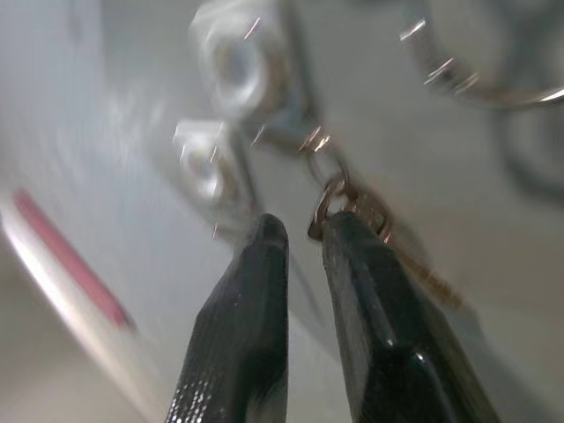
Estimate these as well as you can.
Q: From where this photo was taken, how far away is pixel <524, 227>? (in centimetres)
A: 9 cm
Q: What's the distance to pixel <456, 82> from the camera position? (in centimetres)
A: 8 cm
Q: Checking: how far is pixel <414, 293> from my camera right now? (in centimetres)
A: 6 cm
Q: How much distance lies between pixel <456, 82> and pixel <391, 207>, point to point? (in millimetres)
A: 41 mm
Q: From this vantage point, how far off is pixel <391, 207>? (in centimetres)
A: 11 cm
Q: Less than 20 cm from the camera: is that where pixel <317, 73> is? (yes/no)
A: yes
